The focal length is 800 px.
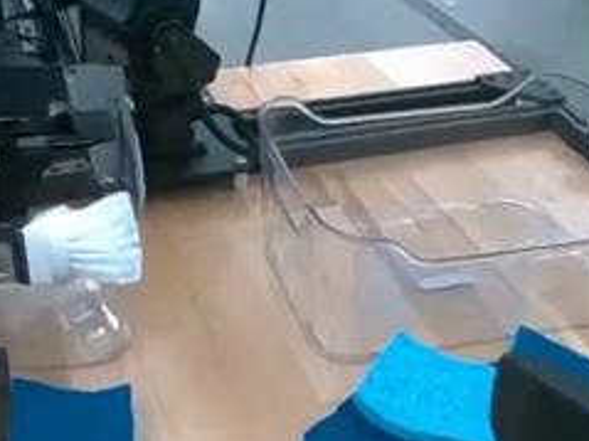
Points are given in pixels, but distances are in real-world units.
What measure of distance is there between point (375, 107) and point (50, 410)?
1.464 ft

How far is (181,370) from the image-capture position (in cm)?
49.1

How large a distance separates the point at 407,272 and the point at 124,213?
0.178 meters

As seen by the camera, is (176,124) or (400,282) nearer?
(400,282)

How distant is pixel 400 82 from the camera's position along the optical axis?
83.9 cm

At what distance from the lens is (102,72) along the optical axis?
45.1 centimetres

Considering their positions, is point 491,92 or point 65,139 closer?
point 65,139

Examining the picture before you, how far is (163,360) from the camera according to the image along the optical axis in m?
0.498

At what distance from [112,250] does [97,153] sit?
0.065 meters

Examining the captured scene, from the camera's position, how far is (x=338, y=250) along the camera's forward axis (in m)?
0.475

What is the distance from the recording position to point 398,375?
459mm

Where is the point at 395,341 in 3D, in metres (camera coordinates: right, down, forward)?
(0.058, 0.072, 0.483)

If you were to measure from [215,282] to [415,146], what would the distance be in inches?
10.15

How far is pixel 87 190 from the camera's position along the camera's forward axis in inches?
16.94

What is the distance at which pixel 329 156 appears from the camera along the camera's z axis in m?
0.704

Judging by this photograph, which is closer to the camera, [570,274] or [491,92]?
[570,274]

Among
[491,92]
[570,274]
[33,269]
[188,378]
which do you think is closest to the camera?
[33,269]

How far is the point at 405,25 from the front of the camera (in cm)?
314.9

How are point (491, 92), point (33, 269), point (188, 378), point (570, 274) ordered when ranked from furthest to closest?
point (491, 92) > point (570, 274) > point (188, 378) > point (33, 269)

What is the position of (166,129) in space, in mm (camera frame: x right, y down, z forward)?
(-104, -73, 633)

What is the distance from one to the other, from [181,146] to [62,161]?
227mm

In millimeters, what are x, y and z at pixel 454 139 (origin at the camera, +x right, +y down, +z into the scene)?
(140, -72, 745)

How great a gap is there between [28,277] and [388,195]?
34.4 cm
